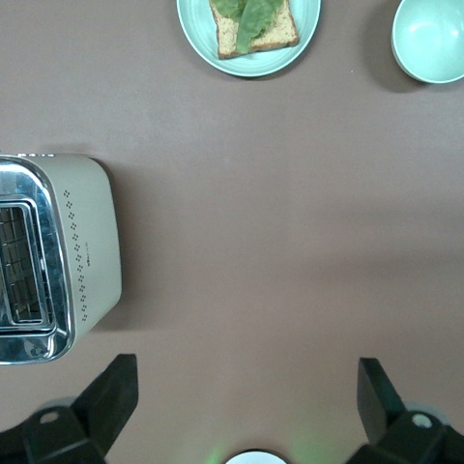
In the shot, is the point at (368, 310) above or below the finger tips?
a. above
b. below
a
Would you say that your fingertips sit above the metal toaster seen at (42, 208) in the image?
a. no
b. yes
a
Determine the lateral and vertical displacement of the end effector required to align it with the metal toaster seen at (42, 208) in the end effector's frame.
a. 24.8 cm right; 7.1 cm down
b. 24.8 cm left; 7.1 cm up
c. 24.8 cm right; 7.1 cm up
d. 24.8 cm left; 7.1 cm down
b
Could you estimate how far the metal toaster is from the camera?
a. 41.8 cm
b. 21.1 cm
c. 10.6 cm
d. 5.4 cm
a
